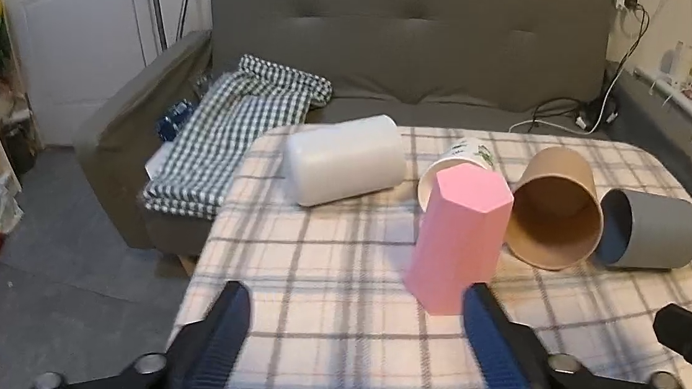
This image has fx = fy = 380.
quick depth q: does the brown paper cup at column 555, row 208 need to go farther from the cam or closer to the cam to get to the pink hexagonal cup at column 460, row 238?
closer
Compared with 4 inches, is the pink hexagonal cup at column 460, row 238 narrower? Reply YES or NO.
YES
Moving the white cup at column 345, row 158 horizontally to reach the checked cloth at column 240, row 131: right or left?
left
